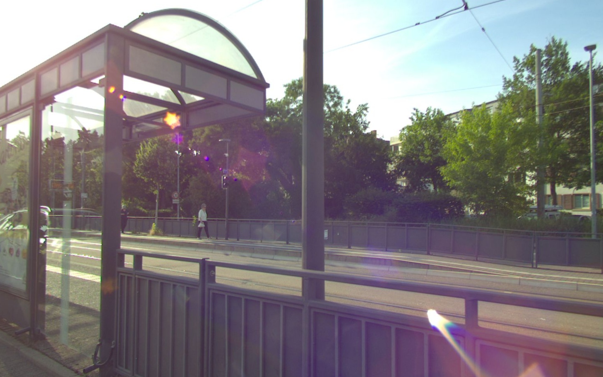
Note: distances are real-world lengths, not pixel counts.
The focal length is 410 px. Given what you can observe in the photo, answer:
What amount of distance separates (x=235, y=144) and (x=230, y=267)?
17.2 m

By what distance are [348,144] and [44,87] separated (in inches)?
1188

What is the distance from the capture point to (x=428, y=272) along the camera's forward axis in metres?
10.6

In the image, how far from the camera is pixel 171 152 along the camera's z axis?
21.4 m

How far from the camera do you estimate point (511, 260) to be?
12216mm

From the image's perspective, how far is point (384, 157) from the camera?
119 feet

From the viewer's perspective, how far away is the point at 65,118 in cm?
337

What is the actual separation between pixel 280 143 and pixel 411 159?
32.7 feet

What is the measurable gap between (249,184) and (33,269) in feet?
86.7

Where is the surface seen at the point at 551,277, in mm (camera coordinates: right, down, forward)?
(5348, 1870, 9422)

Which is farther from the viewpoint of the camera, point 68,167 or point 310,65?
point 68,167

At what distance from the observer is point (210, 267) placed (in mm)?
11455

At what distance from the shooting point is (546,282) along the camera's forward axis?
9.13 metres

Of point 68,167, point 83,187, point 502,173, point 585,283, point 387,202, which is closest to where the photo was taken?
point 68,167

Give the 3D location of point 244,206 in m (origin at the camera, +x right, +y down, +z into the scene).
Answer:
(-4.65, 1.42, 33.17)

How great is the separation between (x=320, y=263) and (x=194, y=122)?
8.11 meters

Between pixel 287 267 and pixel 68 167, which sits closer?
pixel 68 167

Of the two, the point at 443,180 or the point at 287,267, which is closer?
the point at 287,267

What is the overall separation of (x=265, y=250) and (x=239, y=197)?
19.7m

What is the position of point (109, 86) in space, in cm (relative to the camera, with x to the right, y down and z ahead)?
(-141, -73, 294)

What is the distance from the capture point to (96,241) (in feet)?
67.0

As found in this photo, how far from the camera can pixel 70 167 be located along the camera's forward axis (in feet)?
11.0

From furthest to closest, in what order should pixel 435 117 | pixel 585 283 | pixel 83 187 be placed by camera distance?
pixel 83 187 > pixel 435 117 > pixel 585 283
